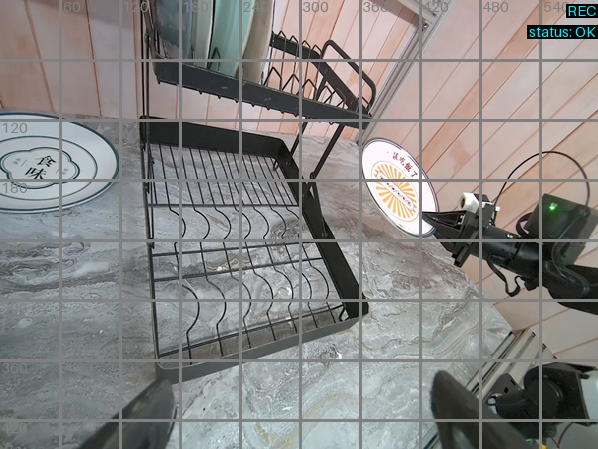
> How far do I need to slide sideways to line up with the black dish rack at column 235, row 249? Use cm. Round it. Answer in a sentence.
To be in line with the black dish rack at column 235, row 249, the fingertips should slide 11 centimetres to the left.
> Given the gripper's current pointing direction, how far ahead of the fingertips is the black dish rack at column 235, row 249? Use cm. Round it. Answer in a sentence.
Counting only the direction the gripper points, the black dish rack at column 235, row 249 is ahead of the jaw tips by 33 centimetres.
